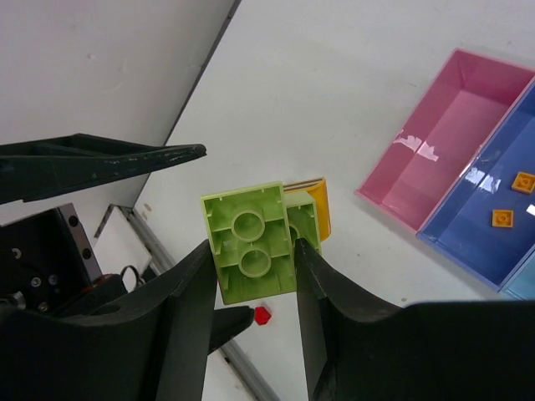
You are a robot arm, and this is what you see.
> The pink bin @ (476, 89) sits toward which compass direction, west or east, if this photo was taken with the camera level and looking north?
east
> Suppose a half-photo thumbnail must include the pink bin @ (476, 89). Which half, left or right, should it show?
right
